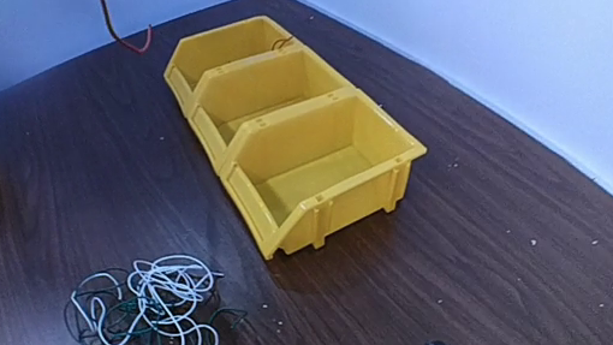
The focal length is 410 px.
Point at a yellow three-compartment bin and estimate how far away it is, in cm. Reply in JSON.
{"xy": [308, 156], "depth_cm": 47.4}
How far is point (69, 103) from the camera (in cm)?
61.4
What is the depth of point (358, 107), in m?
0.454
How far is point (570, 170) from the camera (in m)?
0.450
